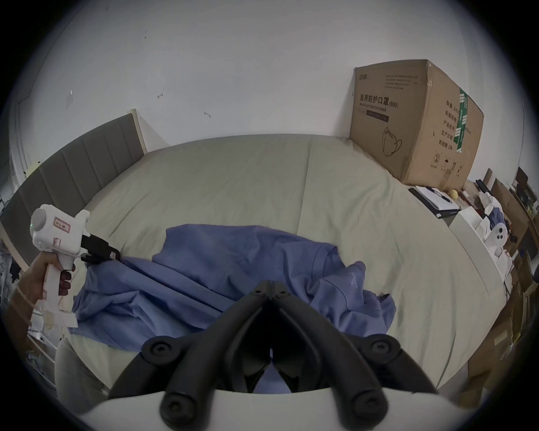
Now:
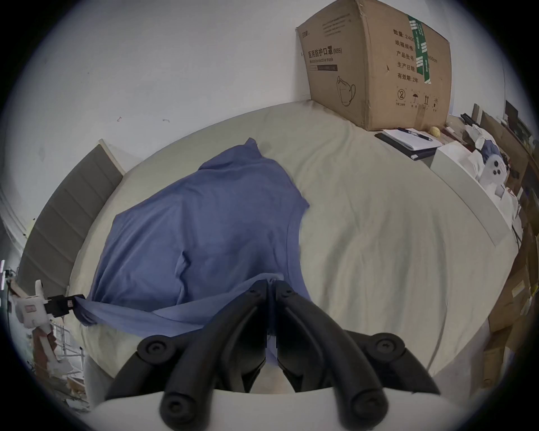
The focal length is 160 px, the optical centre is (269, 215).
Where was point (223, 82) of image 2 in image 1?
[274, 97]
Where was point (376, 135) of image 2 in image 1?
[409, 189]
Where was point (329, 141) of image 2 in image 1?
[375, 187]
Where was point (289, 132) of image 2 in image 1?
[337, 167]
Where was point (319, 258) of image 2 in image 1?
[379, 289]
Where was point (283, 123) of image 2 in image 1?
[329, 156]
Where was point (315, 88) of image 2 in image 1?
[356, 129]
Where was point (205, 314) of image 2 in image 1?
hidden
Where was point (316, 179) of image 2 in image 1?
[370, 220]
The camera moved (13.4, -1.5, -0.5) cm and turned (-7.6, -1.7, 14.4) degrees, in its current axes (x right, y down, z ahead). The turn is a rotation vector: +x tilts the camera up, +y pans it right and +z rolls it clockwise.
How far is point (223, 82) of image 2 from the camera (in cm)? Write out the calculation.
In image 1: (274, 97)
Lens distortion: too large to triangulate
Estimated depth ~ 69.4 cm
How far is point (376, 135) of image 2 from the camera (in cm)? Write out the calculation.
In image 1: (409, 189)
Lens distortion: too large to triangulate
Estimated depth ~ 39.3 cm
